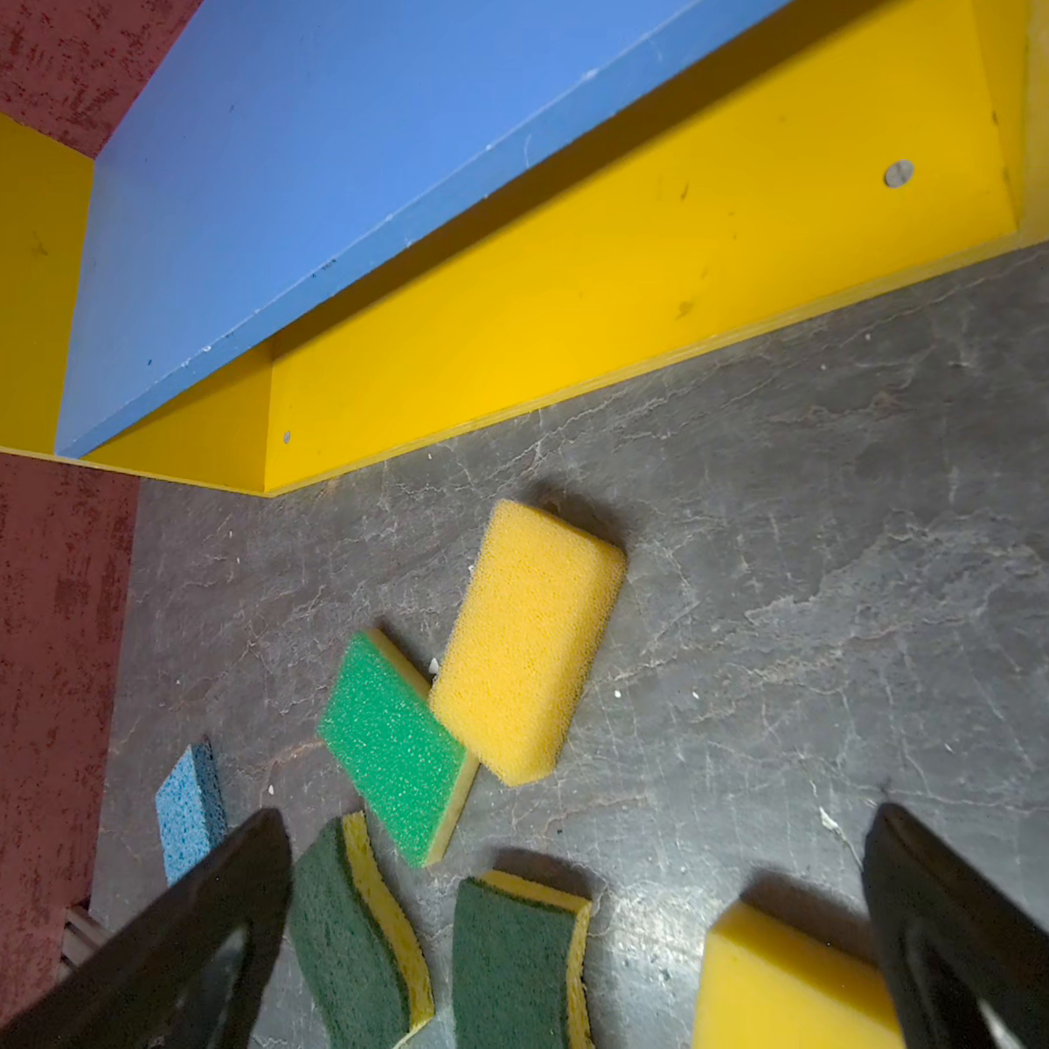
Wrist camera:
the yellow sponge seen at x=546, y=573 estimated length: 0.11 meters.
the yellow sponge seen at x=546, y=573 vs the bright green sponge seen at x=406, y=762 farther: The bright green sponge.
